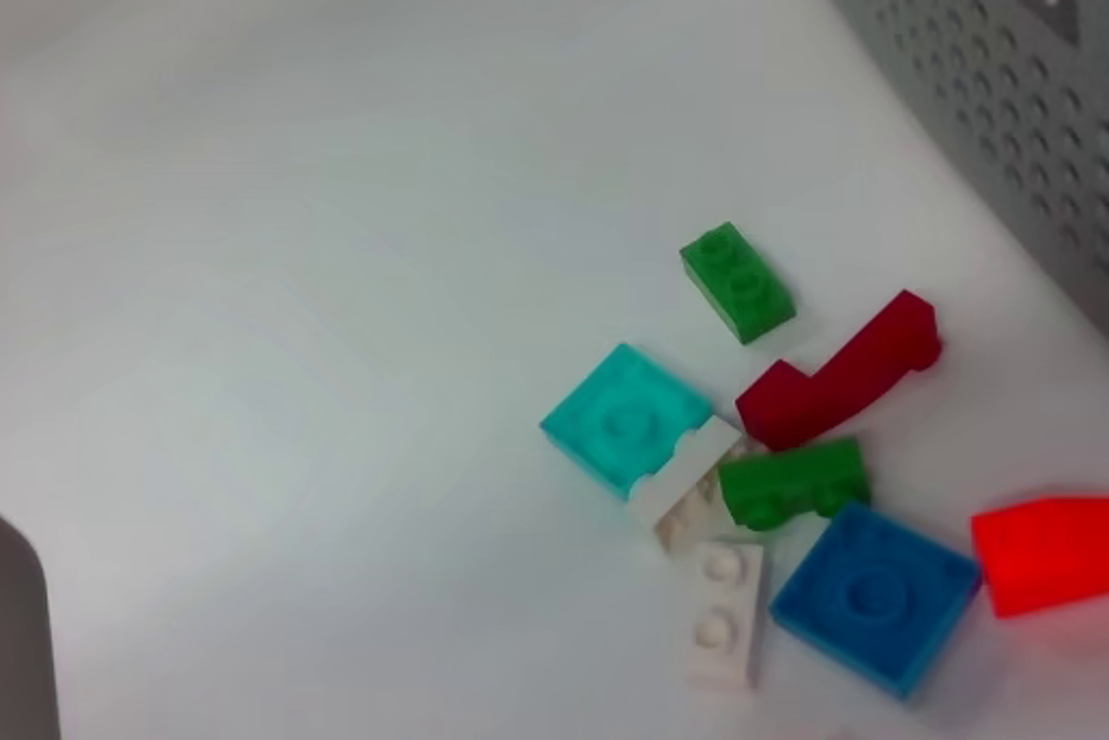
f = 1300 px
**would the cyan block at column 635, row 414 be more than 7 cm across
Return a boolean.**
False

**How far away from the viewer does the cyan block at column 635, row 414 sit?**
330 mm

